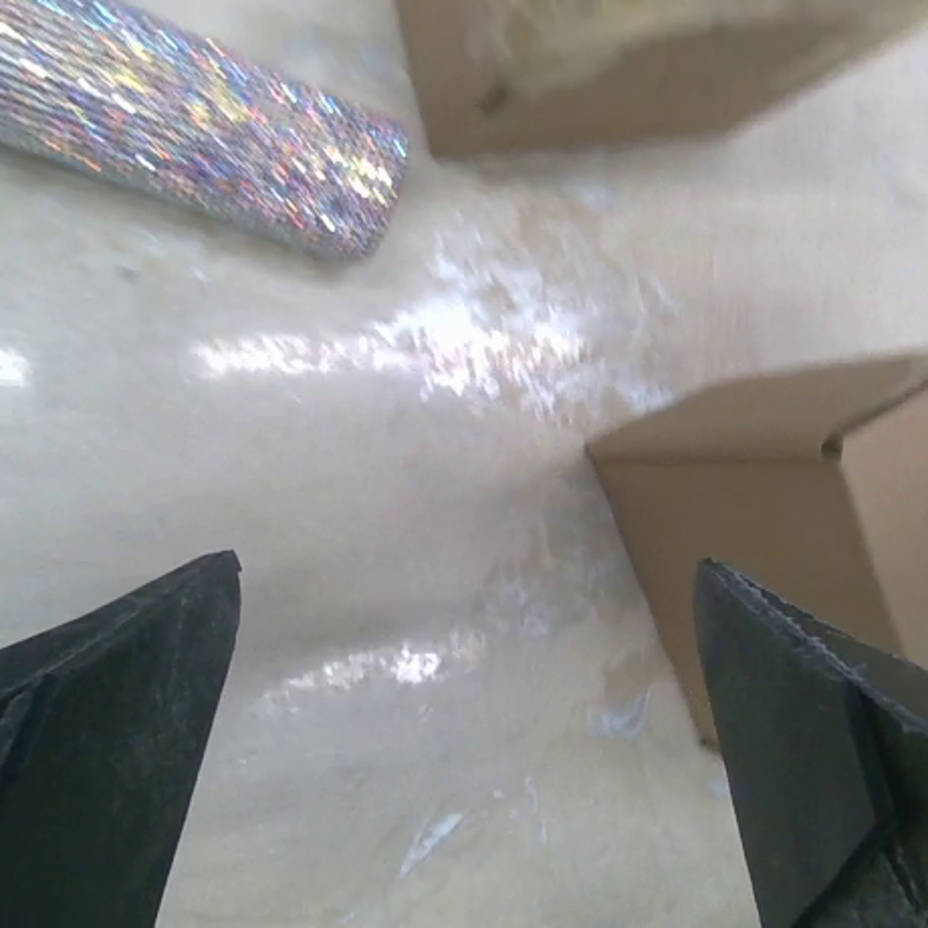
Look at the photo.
Question: If one sentence says the taped box near (892,493) is not left of centre and another says the taped box near (892,493) is not right of centre, which sentence is correct, the second or the first?
Answer: The first

Question: To get the glittery cylinder near (1,49) out of the picture by the shortest sideways route, do I slide it left or right?
Answer: Left

